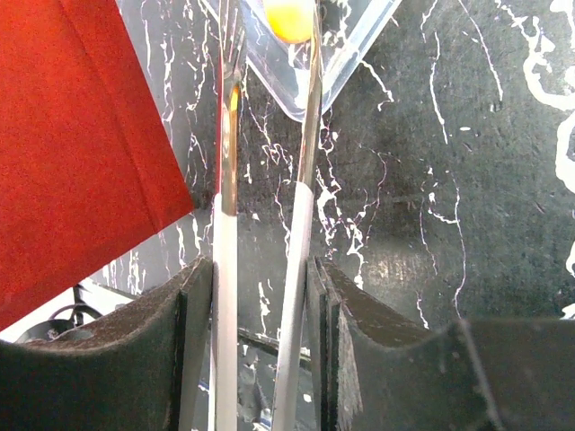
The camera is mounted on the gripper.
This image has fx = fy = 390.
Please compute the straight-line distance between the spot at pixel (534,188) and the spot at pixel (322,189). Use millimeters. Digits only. 120
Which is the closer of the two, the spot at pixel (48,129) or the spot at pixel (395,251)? spot at pixel (395,251)
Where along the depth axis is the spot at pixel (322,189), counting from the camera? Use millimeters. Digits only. 253
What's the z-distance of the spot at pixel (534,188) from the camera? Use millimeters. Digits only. 165
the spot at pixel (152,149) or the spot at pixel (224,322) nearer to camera spot at pixel (224,322)
